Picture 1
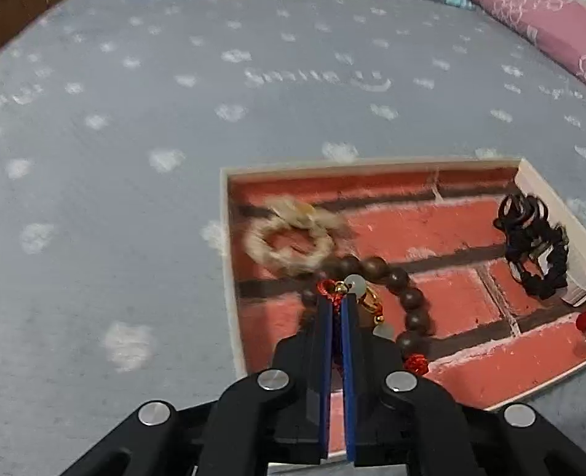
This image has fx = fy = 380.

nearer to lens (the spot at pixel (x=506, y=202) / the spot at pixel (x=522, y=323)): the spot at pixel (x=522, y=323)
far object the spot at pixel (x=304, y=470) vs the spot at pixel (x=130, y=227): the spot at pixel (x=130, y=227)
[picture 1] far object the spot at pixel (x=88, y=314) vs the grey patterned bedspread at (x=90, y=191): the grey patterned bedspread at (x=90, y=191)
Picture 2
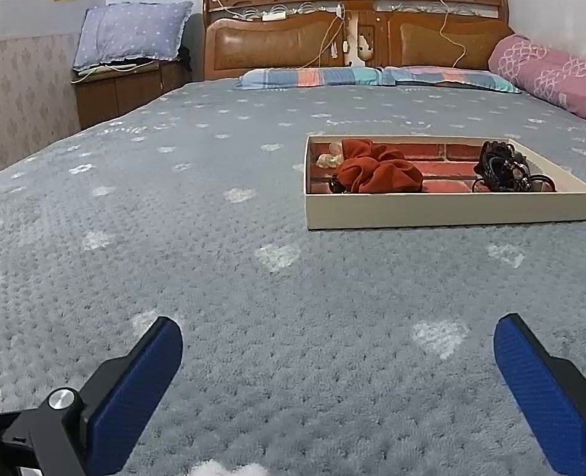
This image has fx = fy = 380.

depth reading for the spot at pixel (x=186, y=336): 9.3 inches
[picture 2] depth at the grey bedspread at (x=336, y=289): 10.8 inches
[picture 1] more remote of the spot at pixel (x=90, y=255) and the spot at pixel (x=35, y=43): the spot at pixel (x=35, y=43)
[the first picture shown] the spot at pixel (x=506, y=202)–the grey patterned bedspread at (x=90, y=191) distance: 16.2 inches
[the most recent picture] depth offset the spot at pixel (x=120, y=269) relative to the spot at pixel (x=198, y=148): -14.1 inches
